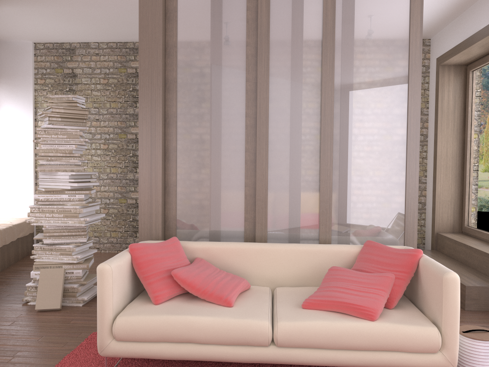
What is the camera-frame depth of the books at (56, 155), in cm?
436.1
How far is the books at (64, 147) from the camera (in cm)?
436.2
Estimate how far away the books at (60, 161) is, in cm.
437.3
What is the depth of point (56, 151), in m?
4.344
